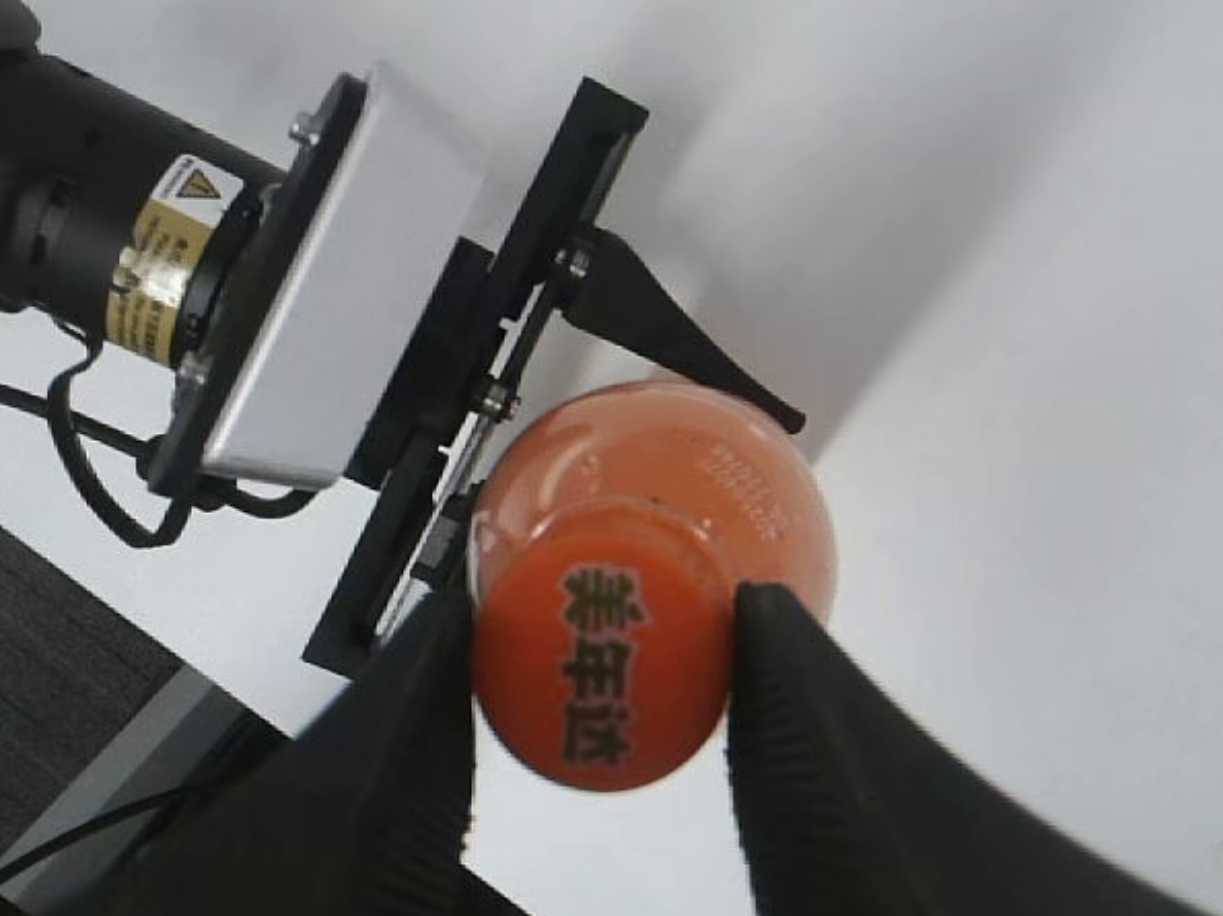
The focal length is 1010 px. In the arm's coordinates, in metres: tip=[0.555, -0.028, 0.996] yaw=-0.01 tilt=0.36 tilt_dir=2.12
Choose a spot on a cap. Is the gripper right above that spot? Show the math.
Cap: pixel (602, 667)
Spot straight below the gripper: (606, 667)
Gap right in the image ≈ 0.001 m
Gap up in the image ≈ 0.003 m
Image right, in the arm's axes = (cos(yaw), sin(yaw)) = (cos(-0.01), sin(-0.01)) = (1.000, -0.010)
Image up, in the arm's axes = (-sin(yaw), cos(yaw)) = (0.010, 1.000)
Move = gap right × image right + gap up × image up = 0.001 × (1.000, -0.010) + 0.003 × (0.010, 1.000) = (0.001, 0.003) m
New position = tip + move = (0.555, -0.028) + (0.001, 0.003) = (0.556, -0.025) m
Distance to move = √(0.001² + 0.003²) = 0.003 m
Lined up (within 0.02 m)? 0.003 < 0.02, so yes
